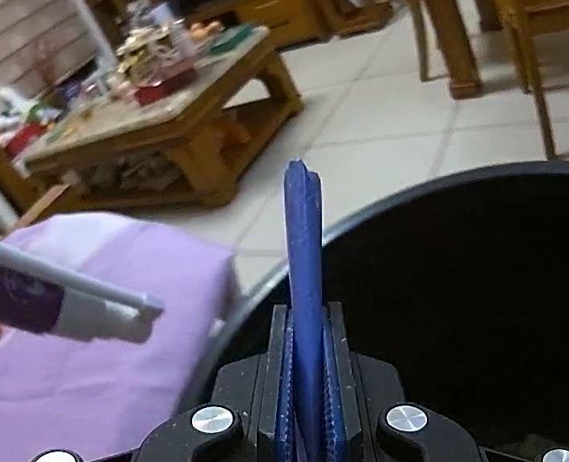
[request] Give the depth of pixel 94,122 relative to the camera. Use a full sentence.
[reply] The camera is separated from pixel 94,122 by 2.26m.
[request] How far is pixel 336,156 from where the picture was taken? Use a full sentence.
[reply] The distance from the camera to pixel 336,156 is 1.94m.
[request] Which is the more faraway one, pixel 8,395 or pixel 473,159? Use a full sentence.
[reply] Of pixel 8,395 and pixel 473,159, the camera is farther from pixel 473,159.
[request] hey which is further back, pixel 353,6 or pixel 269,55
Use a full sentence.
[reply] Checking pixel 353,6 against pixel 269,55, the farther from the camera turns out to be pixel 353,6.
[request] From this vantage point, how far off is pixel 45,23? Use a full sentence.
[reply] The scene depth at pixel 45,23 is 3.82m.
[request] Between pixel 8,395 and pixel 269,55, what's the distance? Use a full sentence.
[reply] Pixel 8,395 and pixel 269,55 sit about 2.15m from each other.
